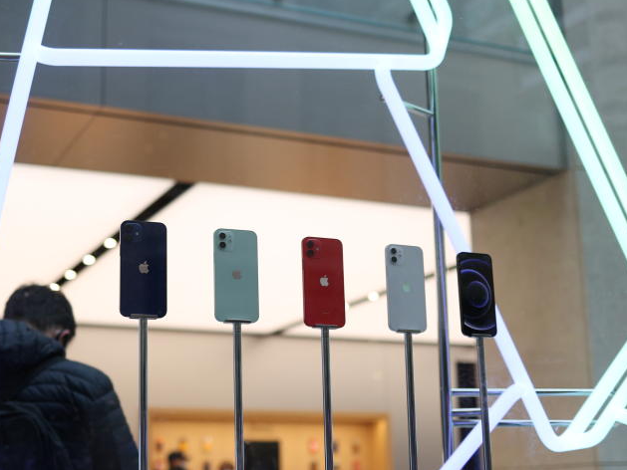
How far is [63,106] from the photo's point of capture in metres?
2.01

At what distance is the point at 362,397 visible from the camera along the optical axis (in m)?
2.28

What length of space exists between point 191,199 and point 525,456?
0.96m

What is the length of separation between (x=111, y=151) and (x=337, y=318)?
577mm

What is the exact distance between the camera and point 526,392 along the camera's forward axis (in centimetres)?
234

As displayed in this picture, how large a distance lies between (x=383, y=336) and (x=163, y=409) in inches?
20.2

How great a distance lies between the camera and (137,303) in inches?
65.5

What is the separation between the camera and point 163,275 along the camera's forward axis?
170cm

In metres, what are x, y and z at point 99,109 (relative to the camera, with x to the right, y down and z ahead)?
(-0.43, -0.25, 2.05)

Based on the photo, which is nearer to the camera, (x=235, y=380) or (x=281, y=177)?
(x=235, y=380)

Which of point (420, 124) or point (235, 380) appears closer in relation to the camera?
point (235, 380)

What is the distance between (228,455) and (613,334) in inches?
40.2

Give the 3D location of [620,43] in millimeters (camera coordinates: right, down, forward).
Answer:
(779, -488, 2698)

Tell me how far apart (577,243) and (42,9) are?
134 centimetres

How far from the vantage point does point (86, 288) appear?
6.29 feet

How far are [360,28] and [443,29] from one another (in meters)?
0.19

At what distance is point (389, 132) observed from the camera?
7.61 ft

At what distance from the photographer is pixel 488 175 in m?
2.44

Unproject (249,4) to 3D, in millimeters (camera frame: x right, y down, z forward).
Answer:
(-141, -509, 2288)

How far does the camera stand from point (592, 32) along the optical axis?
266cm
